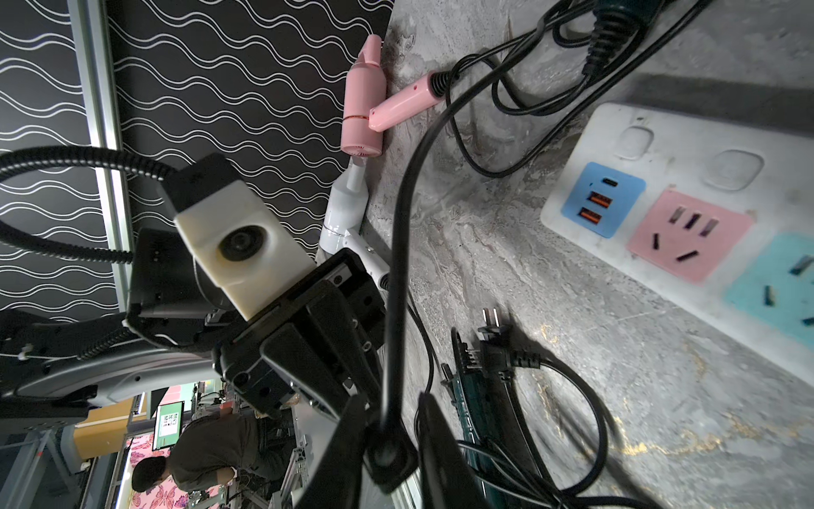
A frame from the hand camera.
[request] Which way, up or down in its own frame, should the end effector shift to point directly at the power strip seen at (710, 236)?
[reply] Shift up.
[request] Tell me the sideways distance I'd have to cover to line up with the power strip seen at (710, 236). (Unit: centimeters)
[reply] Best guess: 14.0 centimeters right.
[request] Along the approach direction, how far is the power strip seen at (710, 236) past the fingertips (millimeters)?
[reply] 58 millimeters ahead.
